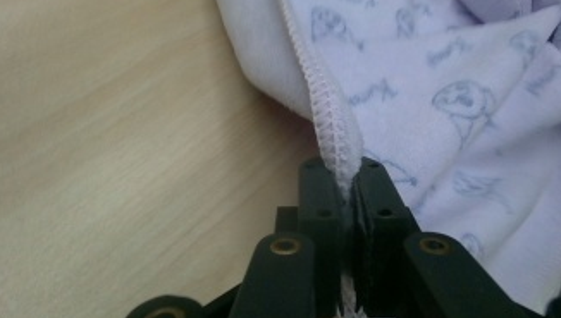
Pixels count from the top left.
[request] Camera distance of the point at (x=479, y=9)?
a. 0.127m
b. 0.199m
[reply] b
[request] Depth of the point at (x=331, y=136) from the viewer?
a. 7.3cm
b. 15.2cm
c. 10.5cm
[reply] c
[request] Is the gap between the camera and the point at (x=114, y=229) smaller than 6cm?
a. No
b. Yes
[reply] a
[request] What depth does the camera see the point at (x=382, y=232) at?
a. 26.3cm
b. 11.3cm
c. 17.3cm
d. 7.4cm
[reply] d
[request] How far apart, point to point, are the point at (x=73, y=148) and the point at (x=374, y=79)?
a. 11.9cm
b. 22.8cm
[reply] a
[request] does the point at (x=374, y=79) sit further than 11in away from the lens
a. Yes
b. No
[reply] b
